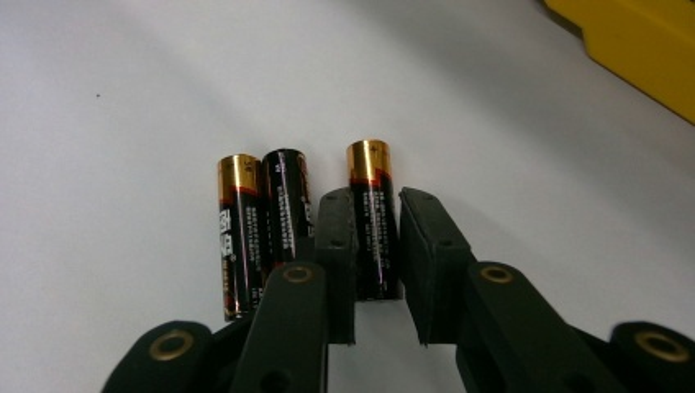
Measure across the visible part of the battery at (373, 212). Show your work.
Real size ≈ 4.0 cm
Endpoints: (368, 139), (379, 298)
Apparent size = √((379 − 368)² + (298 − 139)²) = 159 px
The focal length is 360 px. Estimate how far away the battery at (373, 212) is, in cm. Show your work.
Depth = focal length × real size ÷ apparent size = 360 × 4.0 ÷ 159 = 9.1 cm
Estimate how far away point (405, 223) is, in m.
0.09
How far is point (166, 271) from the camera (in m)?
0.11
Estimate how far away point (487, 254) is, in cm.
11.3
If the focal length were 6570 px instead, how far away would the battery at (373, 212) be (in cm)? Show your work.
Depth = focal length × real size ÷ apparent size = 6570 × 4.0 ÷ 159 = 165.3 cm
